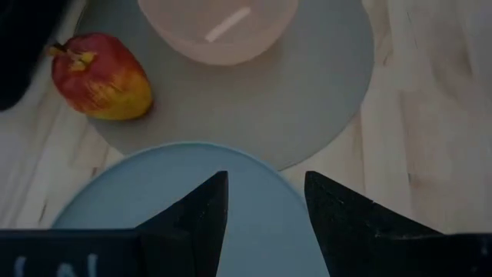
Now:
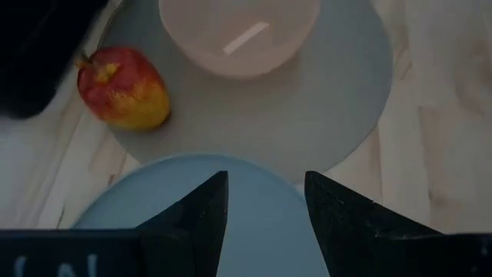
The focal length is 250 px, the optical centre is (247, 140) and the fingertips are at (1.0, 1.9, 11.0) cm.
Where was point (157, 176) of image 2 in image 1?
[141, 167]
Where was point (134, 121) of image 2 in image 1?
[114, 112]
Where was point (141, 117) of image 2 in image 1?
[122, 108]
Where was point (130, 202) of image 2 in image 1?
[114, 195]
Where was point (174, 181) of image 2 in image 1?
[160, 171]
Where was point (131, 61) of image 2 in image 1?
[109, 50]
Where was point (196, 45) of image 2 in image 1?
[177, 32]
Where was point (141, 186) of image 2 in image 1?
[125, 178]
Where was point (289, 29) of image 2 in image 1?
[271, 16]
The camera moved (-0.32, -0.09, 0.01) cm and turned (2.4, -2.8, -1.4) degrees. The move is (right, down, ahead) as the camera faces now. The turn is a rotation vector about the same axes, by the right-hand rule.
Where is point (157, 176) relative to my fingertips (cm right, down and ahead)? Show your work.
Match in image 1: (141, 167)
Lens distortion: small
Without the rotation = (141, 167) rotated by (-2.4, 2.8, 1.4) degrees = (154, 175)
Shift in x = 154 - 157 = -3 px, too small to triangulate
Depth by eye: about 25.0 cm
Right of the camera = (x - centre x) * depth / focal length = (157 - 247) * 25.0 / 250 = -9.0 cm
Down from the camera = (y - centre y) * depth / focal length = (176 - 140) * 25.0 / 250 = 3.6 cm
From the fingertips = (right, down, depth) - fingertips = (-9.0, 3.6, 25.0) - (1.0, 1.9, 11.0) = (-10.0, 1.7, 14.0) cm
If I closed now, would that point be between the fingertips? no
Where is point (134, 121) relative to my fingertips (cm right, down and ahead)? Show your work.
Match in image 1: (114, 112)
Lens distortion: small
Without the rotation = (114, 112) rotated by (-2.4, 2.8, 1.4) degrees = (130, 120)
Shift in x = 130 - 134 = -4 px, too small to triangulate
Depth by eye: about 24.1 cm
Right of the camera: about -11.1 cm
Down from the camera: about -1.9 cm
From the fingertips = (right, down, depth) - fingertips = (-11.1, -1.9, 24.1) - (1.0, 1.9, 11.0) = (-12.1, -3.8, 13.1) cm
If I closed now, would that point be between the fingertips? no
